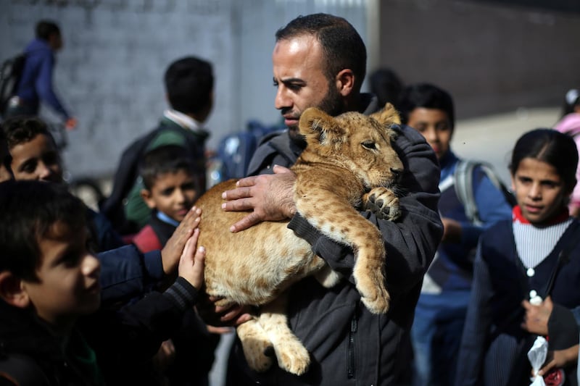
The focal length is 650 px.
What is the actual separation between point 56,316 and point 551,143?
2752 mm

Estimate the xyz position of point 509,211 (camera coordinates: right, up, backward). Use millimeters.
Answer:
(1360, -117, -4043)

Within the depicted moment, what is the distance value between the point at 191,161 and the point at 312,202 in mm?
2181

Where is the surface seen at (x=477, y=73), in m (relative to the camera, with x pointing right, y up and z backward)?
(5.54, 3.53, -19.25)

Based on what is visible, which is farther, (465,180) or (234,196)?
(465,180)

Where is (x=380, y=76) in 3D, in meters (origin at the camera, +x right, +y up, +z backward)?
(0.98, 1.26, -7.02)

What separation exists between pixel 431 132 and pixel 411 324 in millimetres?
2021

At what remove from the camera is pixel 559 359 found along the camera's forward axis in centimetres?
320

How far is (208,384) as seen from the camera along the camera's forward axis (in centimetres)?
456

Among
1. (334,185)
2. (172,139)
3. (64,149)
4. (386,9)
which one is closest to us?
(334,185)

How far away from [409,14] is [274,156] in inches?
588

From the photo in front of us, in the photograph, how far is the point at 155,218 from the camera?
4176 millimetres

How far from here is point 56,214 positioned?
1.98m

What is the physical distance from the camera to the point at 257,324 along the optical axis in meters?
2.80

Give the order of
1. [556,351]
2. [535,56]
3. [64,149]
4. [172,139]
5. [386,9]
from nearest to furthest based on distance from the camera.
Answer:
[556,351] → [172,139] → [64,149] → [386,9] → [535,56]

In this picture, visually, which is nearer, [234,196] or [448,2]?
[234,196]

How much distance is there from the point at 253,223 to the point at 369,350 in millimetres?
688

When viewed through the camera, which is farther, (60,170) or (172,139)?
(172,139)

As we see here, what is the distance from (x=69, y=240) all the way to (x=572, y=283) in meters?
2.52

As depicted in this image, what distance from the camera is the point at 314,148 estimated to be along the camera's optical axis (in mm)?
2707

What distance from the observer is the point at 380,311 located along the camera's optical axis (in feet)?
7.47

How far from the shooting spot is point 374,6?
51.6 ft

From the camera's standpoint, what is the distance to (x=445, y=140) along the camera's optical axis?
447 cm
